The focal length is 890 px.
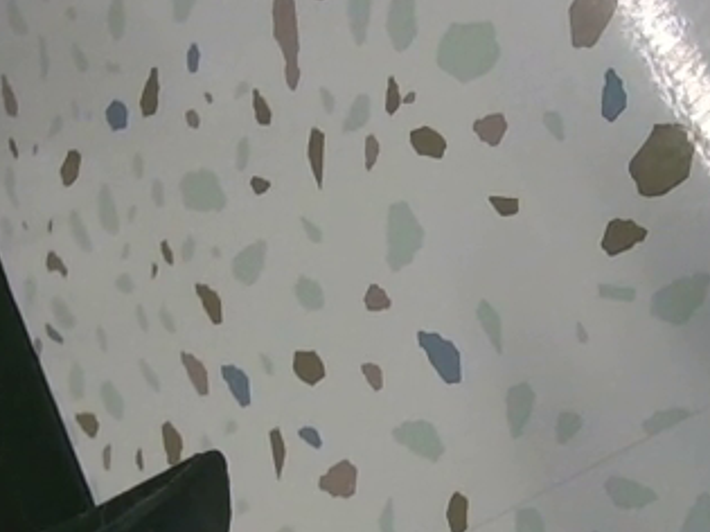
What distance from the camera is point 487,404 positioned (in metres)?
0.247

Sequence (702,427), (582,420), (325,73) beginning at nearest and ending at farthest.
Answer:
(702,427)
(582,420)
(325,73)

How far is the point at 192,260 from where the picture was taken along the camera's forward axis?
13.65 inches

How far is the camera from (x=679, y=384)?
0.202 metres

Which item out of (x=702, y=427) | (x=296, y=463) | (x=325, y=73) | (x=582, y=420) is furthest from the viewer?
(x=296, y=463)

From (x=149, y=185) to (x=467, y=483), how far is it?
0.596 feet

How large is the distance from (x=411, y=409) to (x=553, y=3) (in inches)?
4.81

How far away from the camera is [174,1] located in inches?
13.42

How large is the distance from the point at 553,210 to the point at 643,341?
41 millimetres

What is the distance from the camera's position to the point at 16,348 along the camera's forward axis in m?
0.460

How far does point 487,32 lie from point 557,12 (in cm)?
2.2

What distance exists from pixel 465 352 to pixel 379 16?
100mm

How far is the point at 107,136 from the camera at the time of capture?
1.259 ft

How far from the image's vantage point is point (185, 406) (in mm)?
360

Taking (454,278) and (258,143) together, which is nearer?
(454,278)

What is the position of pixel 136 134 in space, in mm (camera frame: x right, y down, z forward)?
(-83, -50, 368)

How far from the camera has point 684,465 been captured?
0.202m

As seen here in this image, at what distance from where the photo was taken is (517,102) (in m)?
0.233

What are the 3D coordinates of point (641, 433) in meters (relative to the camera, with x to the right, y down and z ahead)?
(0.071, 0.041, 0.211)

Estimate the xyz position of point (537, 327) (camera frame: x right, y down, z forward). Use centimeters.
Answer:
(4.9, 1.6, 23.2)

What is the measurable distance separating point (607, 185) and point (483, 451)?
0.277 feet

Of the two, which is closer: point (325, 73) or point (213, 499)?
point (213, 499)
